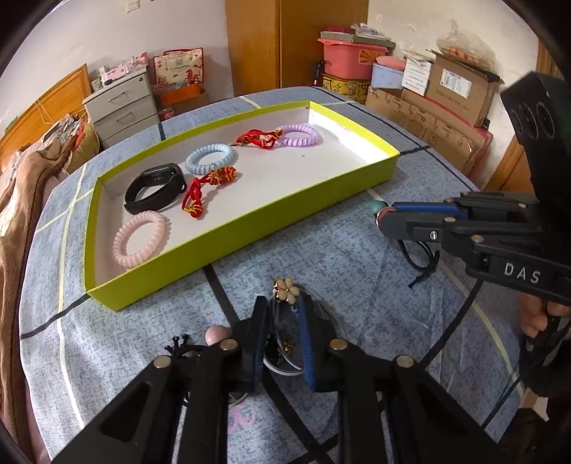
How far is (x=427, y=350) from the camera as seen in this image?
0.353 feet

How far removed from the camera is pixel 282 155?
215 mm

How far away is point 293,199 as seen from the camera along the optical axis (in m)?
0.140

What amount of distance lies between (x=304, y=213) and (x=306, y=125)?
0.575 ft

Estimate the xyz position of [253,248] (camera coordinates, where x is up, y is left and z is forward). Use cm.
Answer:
(-0.2, 2.0, 15.2)

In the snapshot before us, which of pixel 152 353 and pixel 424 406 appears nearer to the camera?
pixel 424 406

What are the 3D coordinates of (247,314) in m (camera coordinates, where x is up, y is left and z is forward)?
(-0.041, 0.021, 0.126)

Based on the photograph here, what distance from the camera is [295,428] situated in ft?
0.282

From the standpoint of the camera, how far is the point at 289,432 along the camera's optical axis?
8.4 cm

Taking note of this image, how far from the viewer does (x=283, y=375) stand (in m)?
0.105

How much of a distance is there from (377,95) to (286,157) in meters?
0.625

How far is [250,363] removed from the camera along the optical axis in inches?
2.75

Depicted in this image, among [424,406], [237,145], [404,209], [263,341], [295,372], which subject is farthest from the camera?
[237,145]

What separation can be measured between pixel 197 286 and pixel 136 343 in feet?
0.198

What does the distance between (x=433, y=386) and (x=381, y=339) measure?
0.227 ft

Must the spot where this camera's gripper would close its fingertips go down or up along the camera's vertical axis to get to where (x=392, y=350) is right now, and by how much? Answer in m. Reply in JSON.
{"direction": "down", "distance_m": 0.029}

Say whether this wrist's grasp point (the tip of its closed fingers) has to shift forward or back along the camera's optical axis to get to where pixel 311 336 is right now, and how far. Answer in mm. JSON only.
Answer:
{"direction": "back", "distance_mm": 49}

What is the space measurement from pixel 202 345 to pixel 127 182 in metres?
0.195

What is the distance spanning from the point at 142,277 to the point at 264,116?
22.2cm

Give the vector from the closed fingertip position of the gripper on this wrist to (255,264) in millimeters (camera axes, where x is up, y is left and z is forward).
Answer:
(22, 17, 13)

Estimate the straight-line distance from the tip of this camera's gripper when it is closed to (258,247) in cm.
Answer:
4.3

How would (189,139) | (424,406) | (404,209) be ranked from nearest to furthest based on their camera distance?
1. (424,406)
2. (404,209)
3. (189,139)

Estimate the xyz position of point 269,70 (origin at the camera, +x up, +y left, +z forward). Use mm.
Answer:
(890, 66, 849)

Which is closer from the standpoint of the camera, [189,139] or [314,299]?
[314,299]

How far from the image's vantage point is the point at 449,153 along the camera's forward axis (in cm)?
45.7

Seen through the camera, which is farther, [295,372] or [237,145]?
[237,145]

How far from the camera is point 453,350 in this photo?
0.104m
